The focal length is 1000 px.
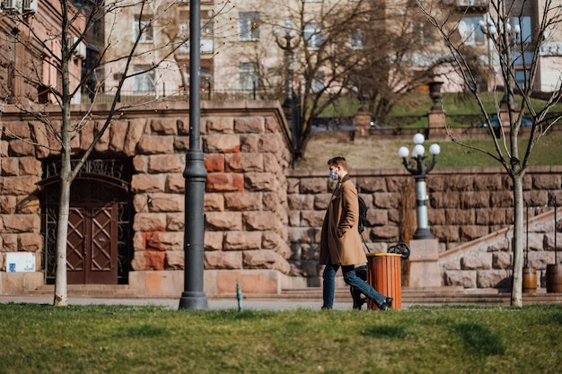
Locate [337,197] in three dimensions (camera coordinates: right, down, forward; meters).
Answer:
(0.74, 0.14, 13.10)

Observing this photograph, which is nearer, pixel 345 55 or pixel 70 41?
pixel 70 41

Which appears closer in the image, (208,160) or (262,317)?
(262,317)

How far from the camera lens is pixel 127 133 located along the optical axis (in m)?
22.5

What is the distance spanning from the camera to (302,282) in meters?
26.9

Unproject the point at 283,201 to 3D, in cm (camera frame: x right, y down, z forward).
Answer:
(6, 38, 2631)

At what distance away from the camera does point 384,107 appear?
44.6m

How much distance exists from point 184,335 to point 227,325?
62cm

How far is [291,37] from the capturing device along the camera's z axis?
34.5 metres

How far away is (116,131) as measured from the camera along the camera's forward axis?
2248 centimetres

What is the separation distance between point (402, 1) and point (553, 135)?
792cm

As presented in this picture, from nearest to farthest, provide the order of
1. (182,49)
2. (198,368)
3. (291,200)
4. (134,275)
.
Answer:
(198,368) → (134,275) → (291,200) → (182,49)

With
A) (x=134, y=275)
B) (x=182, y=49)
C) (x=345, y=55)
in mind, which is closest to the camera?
(x=134, y=275)

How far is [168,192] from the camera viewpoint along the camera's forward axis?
2231 centimetres

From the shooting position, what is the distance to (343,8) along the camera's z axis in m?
35.2

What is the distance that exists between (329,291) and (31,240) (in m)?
11.3

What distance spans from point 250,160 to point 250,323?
1195cm

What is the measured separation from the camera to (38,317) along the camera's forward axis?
38.7 ft

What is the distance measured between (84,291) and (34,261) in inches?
65.8

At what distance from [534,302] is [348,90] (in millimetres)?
18614

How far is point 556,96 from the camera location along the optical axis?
55.7 feet

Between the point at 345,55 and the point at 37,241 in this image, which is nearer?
the point at 37,241

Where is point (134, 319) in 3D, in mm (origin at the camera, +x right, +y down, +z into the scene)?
(-1664, 1506, 11305)
